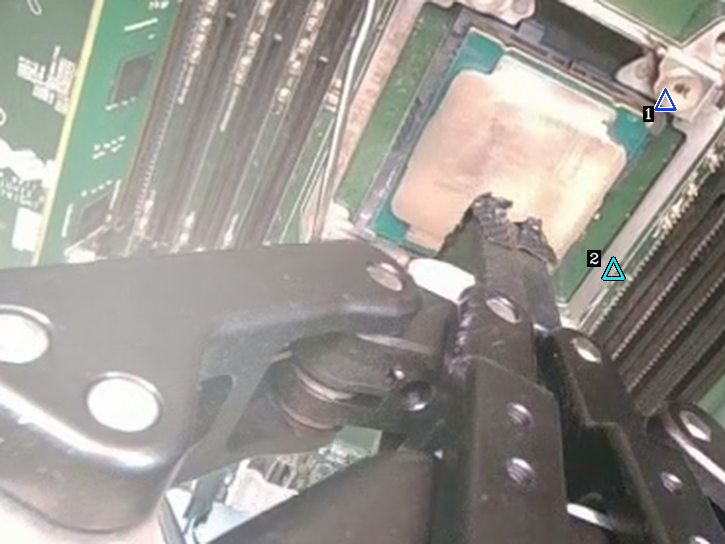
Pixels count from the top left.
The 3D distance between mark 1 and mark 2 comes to 1.8 in.
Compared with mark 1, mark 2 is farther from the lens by 1.1 in.
